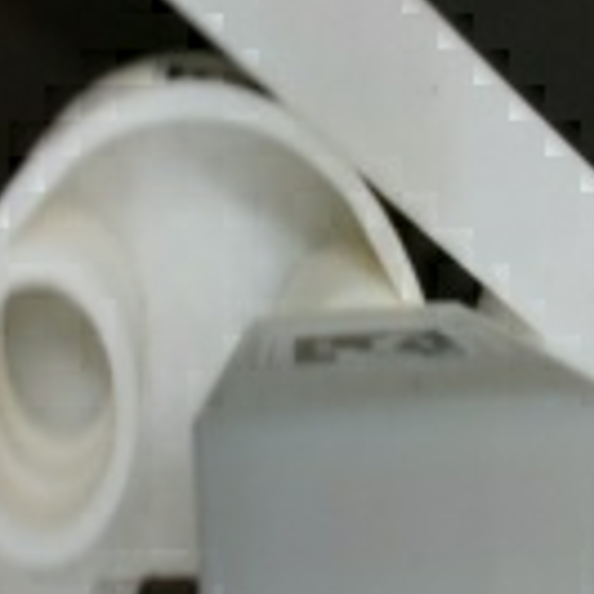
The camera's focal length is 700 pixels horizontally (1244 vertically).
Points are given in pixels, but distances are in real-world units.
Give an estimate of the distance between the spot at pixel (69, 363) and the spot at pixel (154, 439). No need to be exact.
20 mm
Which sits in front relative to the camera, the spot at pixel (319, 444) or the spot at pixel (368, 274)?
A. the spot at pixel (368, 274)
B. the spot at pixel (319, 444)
B
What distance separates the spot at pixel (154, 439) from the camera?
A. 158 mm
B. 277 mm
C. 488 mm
A
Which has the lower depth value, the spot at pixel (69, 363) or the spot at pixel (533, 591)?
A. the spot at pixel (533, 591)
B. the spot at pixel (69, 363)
A
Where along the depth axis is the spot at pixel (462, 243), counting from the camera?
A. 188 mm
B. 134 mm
B
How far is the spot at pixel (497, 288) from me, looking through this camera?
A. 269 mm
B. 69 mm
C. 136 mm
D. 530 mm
C
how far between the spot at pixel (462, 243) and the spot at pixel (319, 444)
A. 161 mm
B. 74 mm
B
